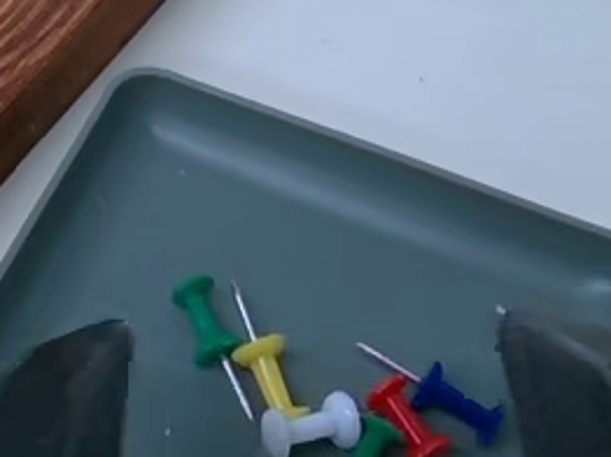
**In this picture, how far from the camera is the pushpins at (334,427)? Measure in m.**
Roughly 0.134 meters.

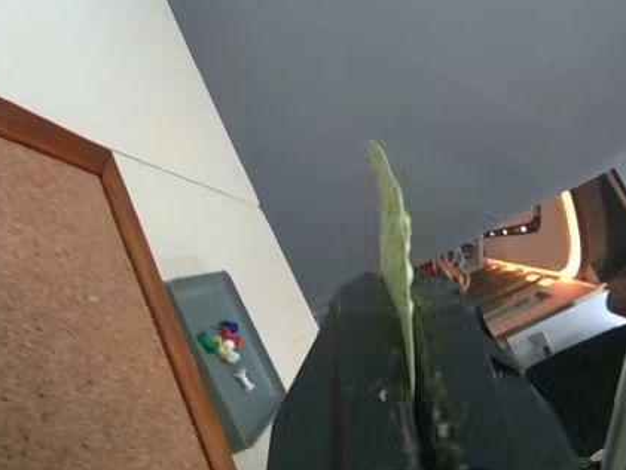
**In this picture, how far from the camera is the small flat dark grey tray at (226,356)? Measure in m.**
Roughly 0.310 meters.

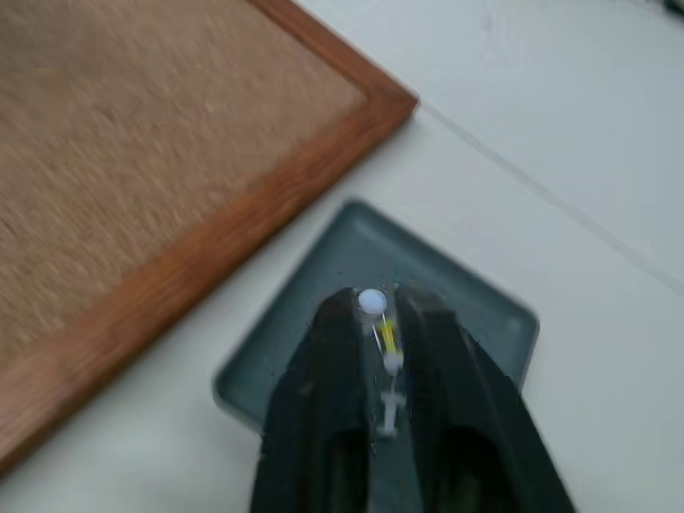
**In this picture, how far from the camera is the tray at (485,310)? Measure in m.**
Roughly 0.162 meters.

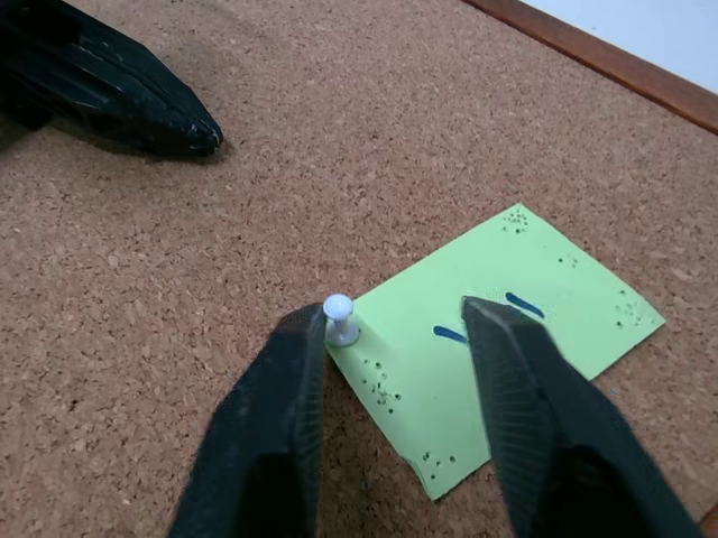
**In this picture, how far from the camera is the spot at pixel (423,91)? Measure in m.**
Roughly 0.169 meters.

